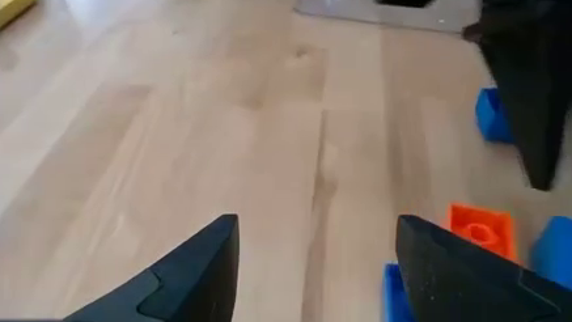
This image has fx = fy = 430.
1. Need depth of point (64, 113) from the camera. [metres] Return JSON.
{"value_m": 0.325}
2. Guess how far point (407, 156) is from the lens. [metres] Return JSON.
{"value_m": 0.286}
3. distance camera point (225, 320)
[metres] Return JSON.
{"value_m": 0.094}
4. Taking point (570, 55) as the closer one, how much farther is point (348, 53) in metres? Return JSON.
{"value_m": 0.216}
5. How far back is point (504, 145) relative to point (63, 295), as seen by the camera in metres? Return JSON.
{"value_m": 0.080}
6. How far apart are point (64, 113) and point (225, 320) in real space, point to point in metres? Return JSON.
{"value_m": 0.290}
